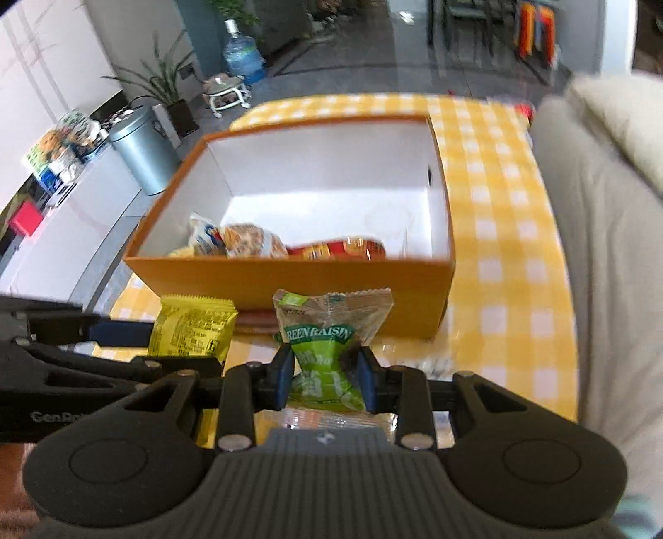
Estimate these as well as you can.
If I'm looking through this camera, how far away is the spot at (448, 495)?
1.5in
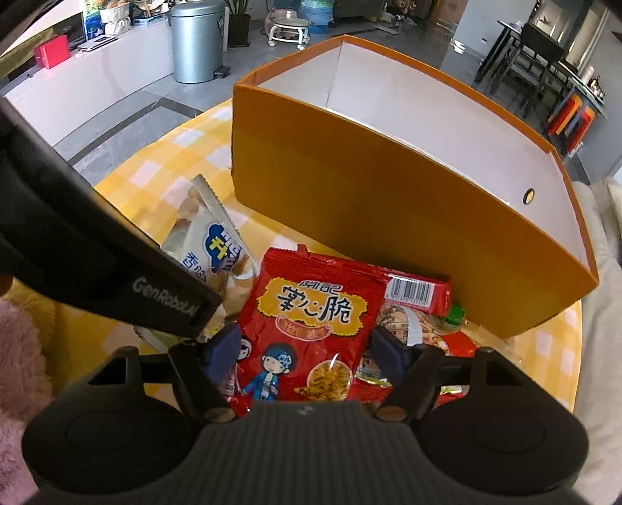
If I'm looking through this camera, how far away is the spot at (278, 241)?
9.3in
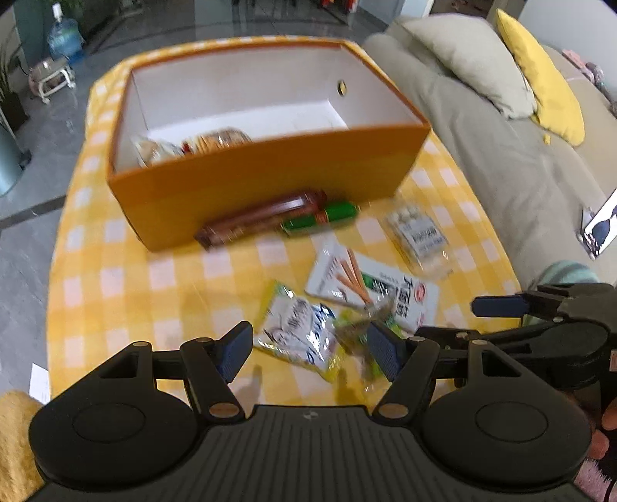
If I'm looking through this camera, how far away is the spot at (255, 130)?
14.4in
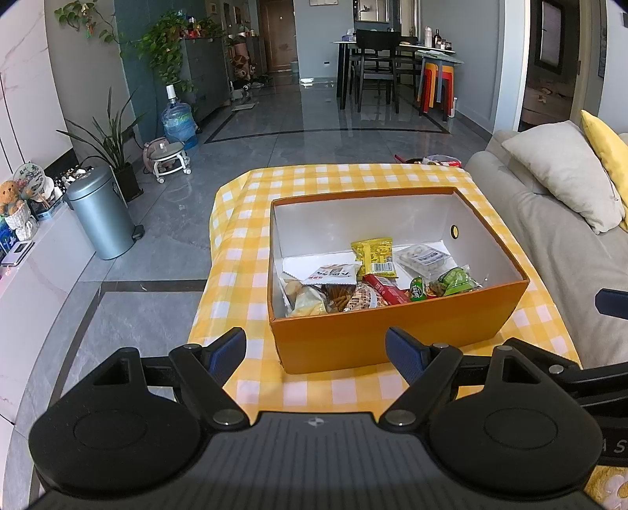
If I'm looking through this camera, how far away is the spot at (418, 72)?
99.2in
